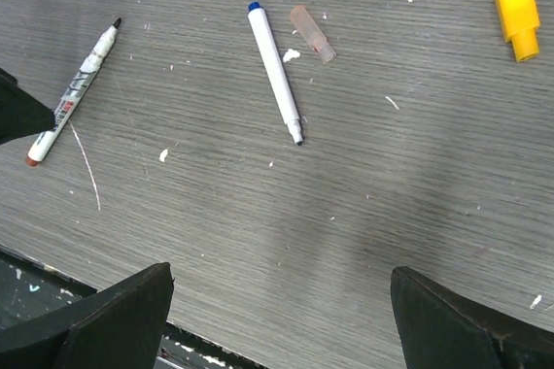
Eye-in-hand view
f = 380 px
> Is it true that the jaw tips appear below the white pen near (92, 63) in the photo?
yes
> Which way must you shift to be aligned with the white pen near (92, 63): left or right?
left
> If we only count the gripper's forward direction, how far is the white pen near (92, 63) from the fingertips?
around 176 millimeters
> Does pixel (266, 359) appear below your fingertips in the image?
yes
